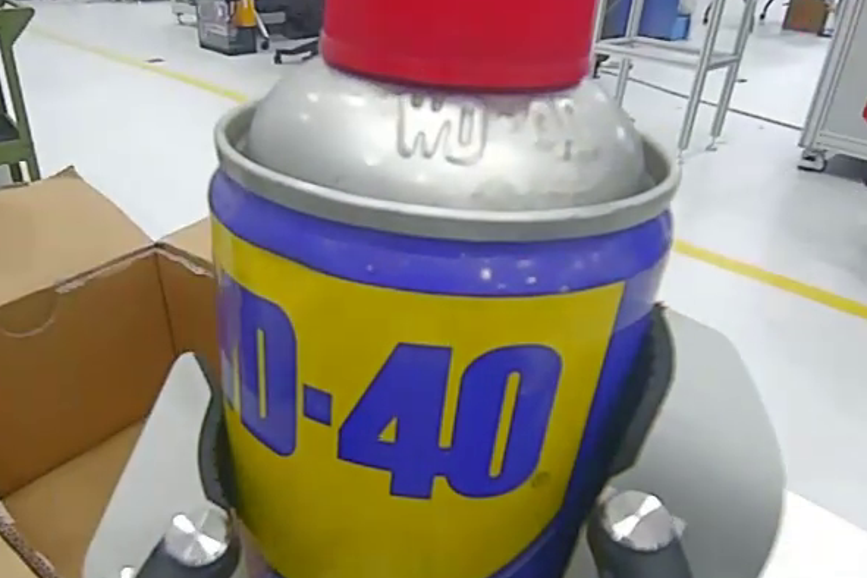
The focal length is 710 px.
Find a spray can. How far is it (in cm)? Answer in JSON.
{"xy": [442, 241], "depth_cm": 7.6}
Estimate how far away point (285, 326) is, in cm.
8.6
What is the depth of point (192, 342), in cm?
60.4
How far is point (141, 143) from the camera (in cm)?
279.6
